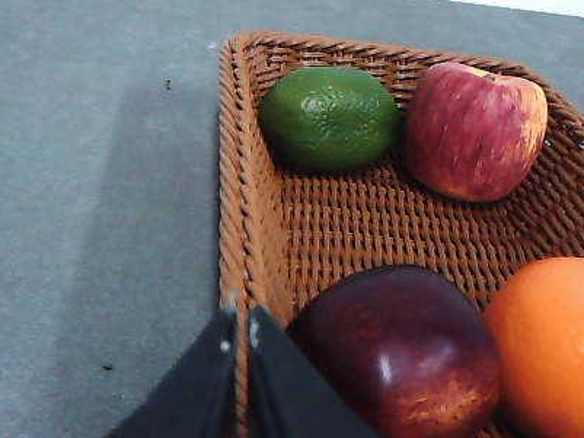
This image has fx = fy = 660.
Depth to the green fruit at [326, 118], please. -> 34.3 centimetres
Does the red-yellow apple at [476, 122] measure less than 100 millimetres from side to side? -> yes
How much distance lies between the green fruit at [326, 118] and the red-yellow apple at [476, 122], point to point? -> 7.4 centimetres
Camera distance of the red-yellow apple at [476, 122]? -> 33.1 centimetres
